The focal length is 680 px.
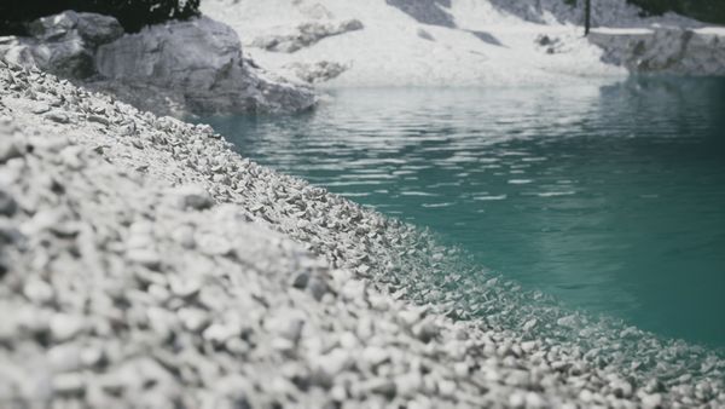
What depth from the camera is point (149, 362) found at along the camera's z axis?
4.39 m

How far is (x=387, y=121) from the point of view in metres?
31.6

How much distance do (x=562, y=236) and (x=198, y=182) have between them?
6736mm

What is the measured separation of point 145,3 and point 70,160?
3248 centimetres

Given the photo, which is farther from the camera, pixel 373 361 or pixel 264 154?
pixel 264 154

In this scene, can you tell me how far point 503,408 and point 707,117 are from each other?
1148 inches

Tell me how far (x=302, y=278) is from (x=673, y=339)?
525 centimetres

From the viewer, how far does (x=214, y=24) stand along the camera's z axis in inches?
1422

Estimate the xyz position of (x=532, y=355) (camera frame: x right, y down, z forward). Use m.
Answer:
(1.88, 1.67, 7.55)

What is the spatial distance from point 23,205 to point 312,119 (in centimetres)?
2830

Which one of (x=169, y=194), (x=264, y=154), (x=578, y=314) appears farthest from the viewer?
(x=264, y=154)

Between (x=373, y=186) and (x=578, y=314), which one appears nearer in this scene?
(x=578, y=314)

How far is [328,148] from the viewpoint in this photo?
2398cm

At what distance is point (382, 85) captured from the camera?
5178 centimetres

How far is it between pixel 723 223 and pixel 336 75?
42.1m

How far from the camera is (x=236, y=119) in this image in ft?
108

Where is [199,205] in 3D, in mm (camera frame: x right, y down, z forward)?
(-1618, 6, 6785)

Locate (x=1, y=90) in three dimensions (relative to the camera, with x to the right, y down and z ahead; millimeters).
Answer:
(-6467, -2047, 12219)

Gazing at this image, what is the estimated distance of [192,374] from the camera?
457 cm

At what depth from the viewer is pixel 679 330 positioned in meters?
8.98

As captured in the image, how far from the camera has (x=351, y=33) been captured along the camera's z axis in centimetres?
5984

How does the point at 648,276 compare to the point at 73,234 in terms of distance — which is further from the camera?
the point at 648,276

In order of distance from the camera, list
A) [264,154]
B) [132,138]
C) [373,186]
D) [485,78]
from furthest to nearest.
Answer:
[485,78]
[264,154]
[373,186]
[132,138]
